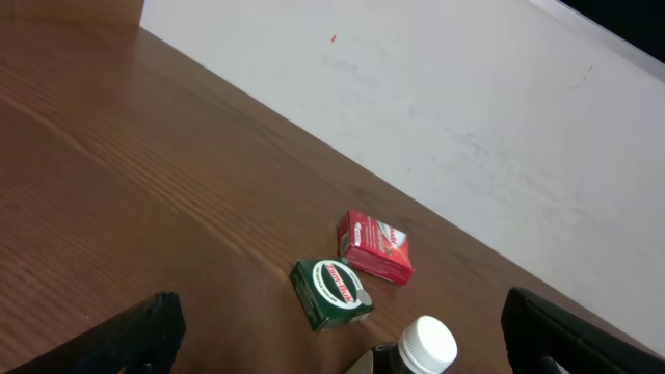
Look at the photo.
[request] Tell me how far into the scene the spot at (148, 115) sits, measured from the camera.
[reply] ~17.0 in
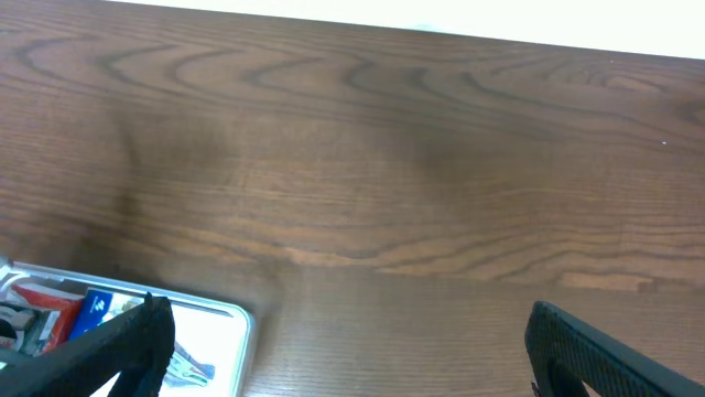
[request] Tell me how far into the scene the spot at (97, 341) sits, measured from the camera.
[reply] ~2.7 in
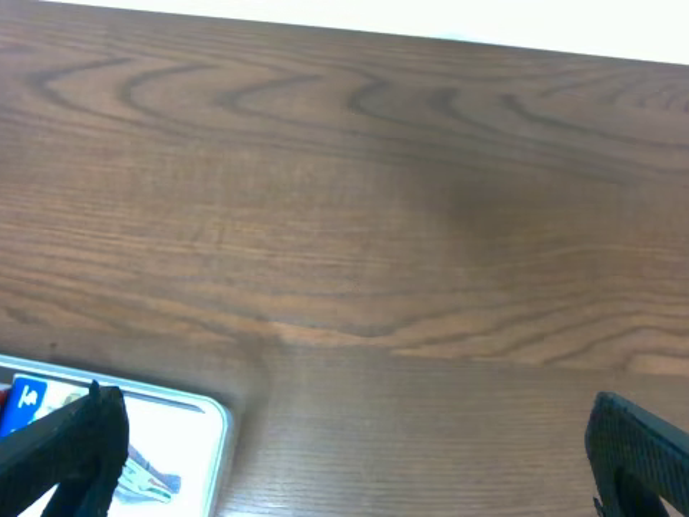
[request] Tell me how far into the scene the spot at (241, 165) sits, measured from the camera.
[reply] ~18.6 in
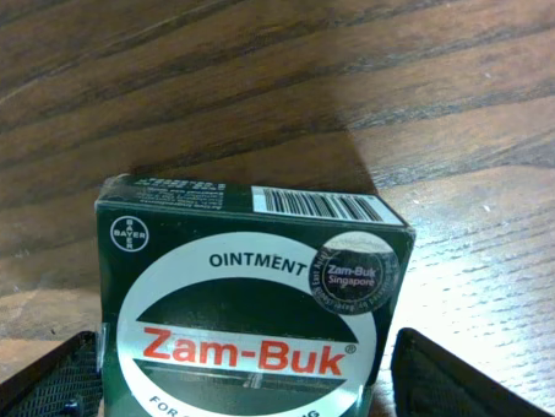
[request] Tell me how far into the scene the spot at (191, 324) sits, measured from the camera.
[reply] ~3.2 in
